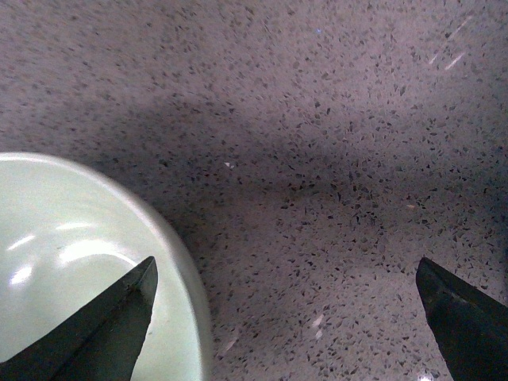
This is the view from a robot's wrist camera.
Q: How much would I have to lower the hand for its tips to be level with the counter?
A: roughly 4.4 centimetres
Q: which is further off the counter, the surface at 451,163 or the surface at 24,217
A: the surface at 24,217
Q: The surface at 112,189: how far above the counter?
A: roughly 5.7 centimetres
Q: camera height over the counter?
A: roughly 14.5 centimetres
